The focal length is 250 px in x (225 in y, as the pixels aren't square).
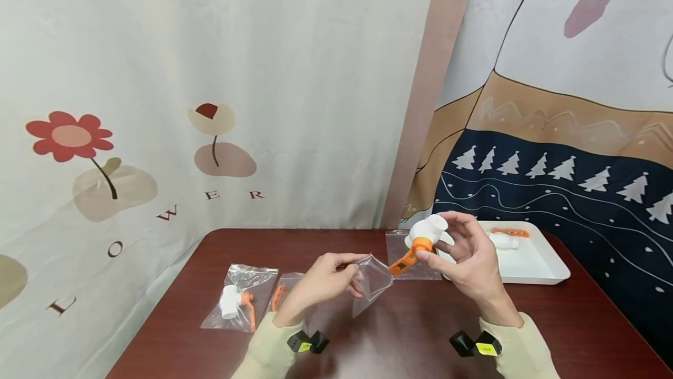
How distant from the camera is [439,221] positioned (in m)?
0.364

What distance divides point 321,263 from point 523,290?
0.456 m

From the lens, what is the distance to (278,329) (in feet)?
1.124

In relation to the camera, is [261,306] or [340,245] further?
[340,245]

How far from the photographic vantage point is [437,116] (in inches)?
19.44

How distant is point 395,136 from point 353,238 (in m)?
0.353

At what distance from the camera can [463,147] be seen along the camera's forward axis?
544 mm

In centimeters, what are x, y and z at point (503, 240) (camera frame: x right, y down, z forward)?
(39.6, 14.4, 62.4)

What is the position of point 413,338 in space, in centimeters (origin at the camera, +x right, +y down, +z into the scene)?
(12.9, 32.0, 47.7)

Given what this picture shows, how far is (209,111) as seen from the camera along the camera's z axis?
0.499m

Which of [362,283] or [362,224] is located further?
[362,224]

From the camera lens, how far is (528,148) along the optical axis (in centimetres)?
54.6

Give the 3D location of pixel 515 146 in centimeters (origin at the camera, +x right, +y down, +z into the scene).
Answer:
(37.4, -10.3, 54.6)

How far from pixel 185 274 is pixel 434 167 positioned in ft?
2.238

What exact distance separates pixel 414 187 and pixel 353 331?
380 millimetres

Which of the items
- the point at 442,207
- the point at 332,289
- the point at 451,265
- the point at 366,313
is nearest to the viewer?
the point at 451,265

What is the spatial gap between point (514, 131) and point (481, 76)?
0.527 ft

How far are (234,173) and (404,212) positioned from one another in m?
0.459

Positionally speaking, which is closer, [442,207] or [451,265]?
[451,265]

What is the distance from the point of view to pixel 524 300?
517mm

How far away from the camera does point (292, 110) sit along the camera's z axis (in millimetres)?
488

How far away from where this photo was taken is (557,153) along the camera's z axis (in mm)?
549

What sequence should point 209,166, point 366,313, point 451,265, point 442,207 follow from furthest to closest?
1. point 442,207
2. point 209,166
3. point 366,313
4. point 451,265
